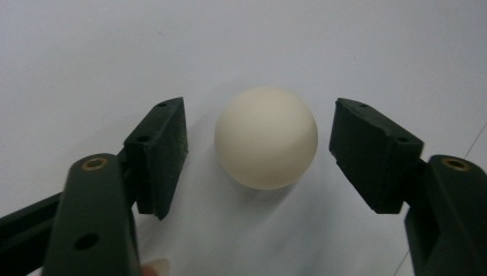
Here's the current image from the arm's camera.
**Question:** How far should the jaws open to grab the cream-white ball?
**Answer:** Around 38 mm.

